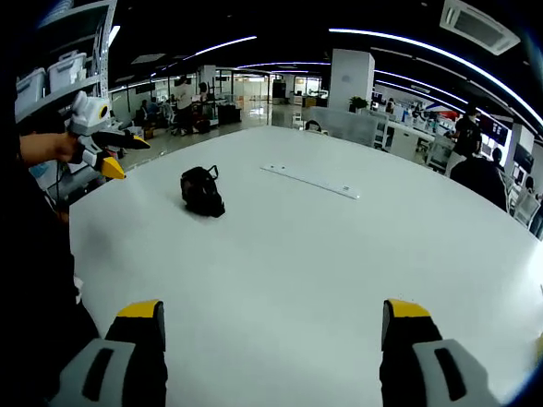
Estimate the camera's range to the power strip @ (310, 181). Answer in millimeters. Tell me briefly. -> The range from the camera to the power strip @ (310, 181) is 515 mm.
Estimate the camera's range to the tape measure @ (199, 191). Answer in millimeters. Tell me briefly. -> The range from the camera to the tape measure @ (199, 191) is 356 mm.
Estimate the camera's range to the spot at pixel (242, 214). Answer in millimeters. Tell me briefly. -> The range from the camera to the spot at pixel (242, 214) is 385 mm.
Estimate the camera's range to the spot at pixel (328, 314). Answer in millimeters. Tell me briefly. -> The range from the camera to the spot at pixel (328, 314) is 210 mm.
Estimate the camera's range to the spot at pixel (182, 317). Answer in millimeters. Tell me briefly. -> The range from the camera to the spot at pixel (182, 317) is 197 mm.
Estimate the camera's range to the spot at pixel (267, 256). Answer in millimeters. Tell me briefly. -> The range from the camera to the spot at pixel (267, 256) is 295 mm.
